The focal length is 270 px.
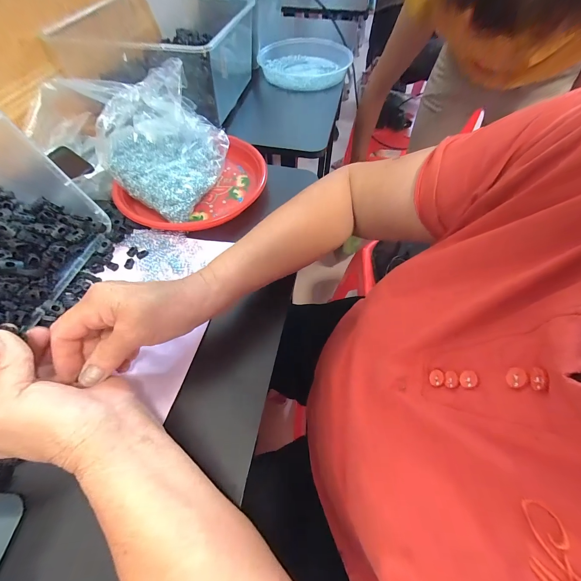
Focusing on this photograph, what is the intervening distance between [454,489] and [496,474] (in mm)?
26

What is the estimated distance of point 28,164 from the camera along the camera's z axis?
1.015ft

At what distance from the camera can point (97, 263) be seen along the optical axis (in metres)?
0.359

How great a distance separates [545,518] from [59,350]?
0.323 m

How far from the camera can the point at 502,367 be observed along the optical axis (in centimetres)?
16.8

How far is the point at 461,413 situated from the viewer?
0.571ft

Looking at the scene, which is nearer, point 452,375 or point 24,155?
point 452,375

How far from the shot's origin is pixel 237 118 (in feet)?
2.421

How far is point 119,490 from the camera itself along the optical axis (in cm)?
17.4

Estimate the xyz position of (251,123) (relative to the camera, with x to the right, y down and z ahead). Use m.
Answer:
(-0.114, -0.485, 0.773)

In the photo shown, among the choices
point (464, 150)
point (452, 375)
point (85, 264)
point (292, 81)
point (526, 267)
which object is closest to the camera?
point (526, 267)

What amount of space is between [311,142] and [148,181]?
0.678 meters

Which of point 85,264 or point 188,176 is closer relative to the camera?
point 85,264

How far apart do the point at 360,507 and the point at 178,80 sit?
0.555 metres

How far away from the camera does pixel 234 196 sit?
444 mm

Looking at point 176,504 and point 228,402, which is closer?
point 176,504

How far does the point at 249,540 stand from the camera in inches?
7.72

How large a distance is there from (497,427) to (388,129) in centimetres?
119.7

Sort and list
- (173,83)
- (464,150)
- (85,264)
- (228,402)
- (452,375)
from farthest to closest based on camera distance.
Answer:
(173,83)
(85,264)
(228,402)
(464,150)
(452,375)

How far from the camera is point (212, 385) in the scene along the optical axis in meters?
0.295

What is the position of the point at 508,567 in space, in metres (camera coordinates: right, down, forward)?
(0.102, 0.130, 0.125)

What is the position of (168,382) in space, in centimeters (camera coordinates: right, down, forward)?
(-13.2, 9.9, 28.6)

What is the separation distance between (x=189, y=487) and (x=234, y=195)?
1.296 ft
